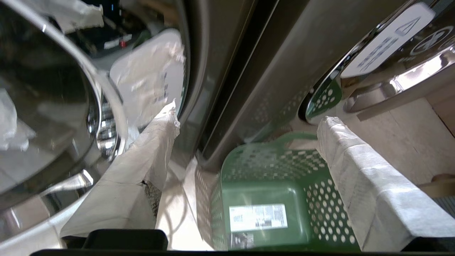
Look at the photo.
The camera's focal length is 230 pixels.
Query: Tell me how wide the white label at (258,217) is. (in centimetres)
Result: About 7.5 cm across.
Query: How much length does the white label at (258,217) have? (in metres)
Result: About 0.189 m.
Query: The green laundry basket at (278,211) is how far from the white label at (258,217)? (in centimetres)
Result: Roughly 7.3 cm in a straight line.
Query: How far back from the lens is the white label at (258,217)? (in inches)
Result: 29.4 in or so.
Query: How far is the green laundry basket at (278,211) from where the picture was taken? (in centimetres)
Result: About 76.1 cm from the camera.
